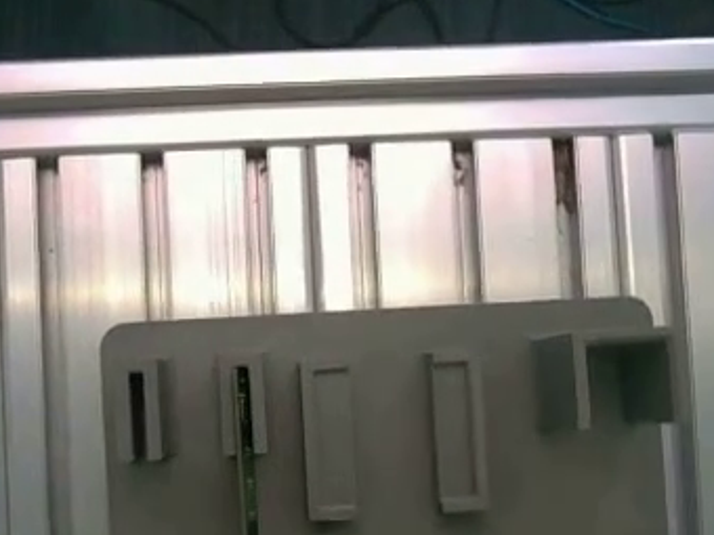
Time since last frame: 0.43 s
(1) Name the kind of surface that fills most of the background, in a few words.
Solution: A grooved metal work surface
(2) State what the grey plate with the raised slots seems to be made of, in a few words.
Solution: Matte grey plastic
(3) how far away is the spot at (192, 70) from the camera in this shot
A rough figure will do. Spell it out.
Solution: thirteen inches
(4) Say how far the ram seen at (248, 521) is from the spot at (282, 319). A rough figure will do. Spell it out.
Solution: three inches
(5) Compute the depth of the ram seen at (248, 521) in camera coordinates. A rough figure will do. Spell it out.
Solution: eleven inches
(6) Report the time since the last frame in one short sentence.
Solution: The time since the last frame is 0.43 s.
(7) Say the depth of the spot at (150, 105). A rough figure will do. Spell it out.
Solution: thirteen inches
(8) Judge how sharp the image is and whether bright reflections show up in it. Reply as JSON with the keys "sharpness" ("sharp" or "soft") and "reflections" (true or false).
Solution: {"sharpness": "soft", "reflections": true}
